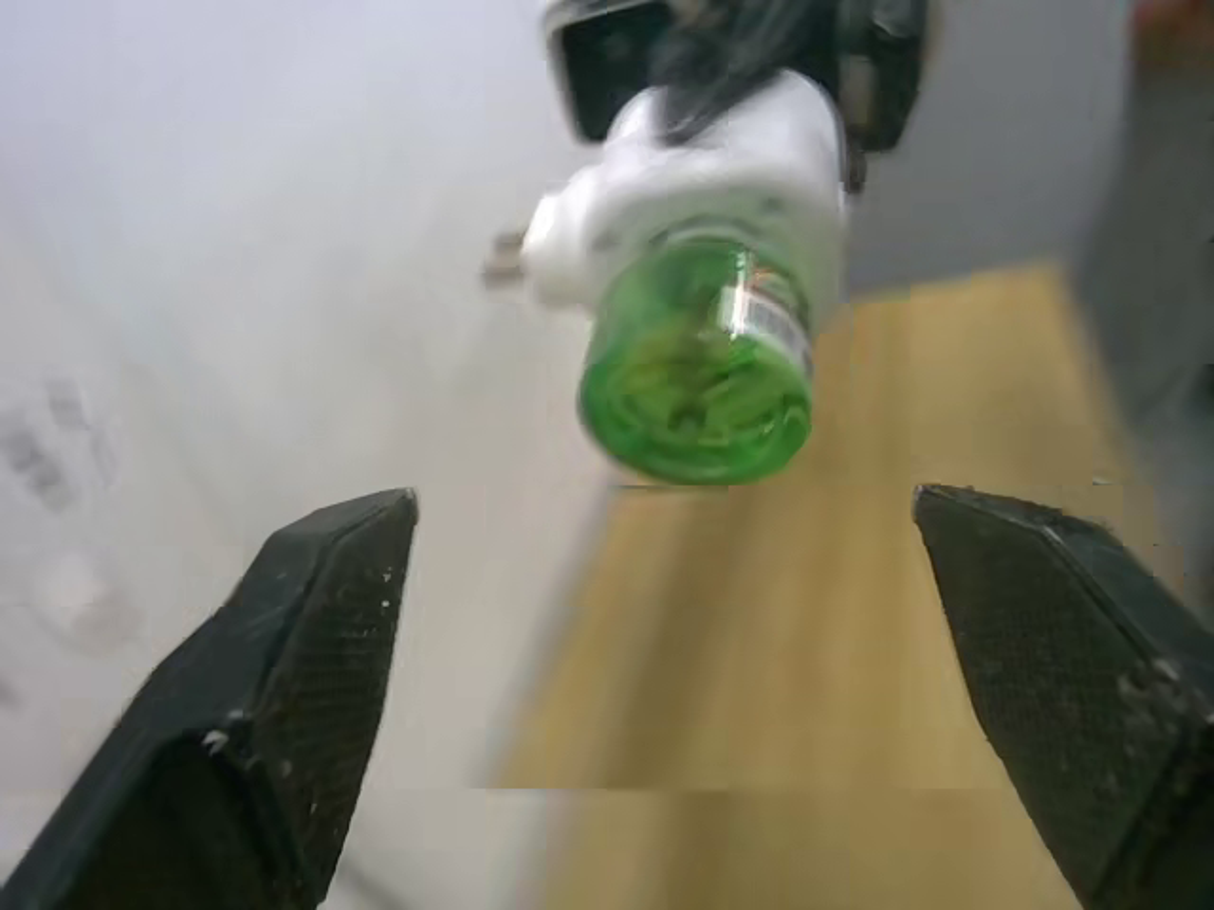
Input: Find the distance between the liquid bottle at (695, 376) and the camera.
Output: 13.2 centimeters
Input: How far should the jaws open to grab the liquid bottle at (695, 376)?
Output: 3.9 centimeters
